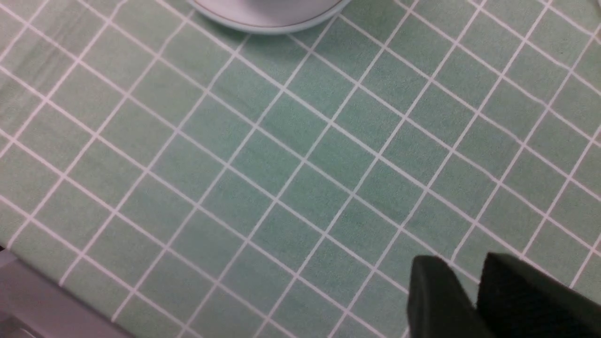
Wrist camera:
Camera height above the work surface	345 mm.
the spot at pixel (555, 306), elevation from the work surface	257 mm.
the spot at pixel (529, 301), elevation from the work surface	248 mm.
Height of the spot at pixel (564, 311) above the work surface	260 mm.
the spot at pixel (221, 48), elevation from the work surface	0 mm.
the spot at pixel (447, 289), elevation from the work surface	250 mm.
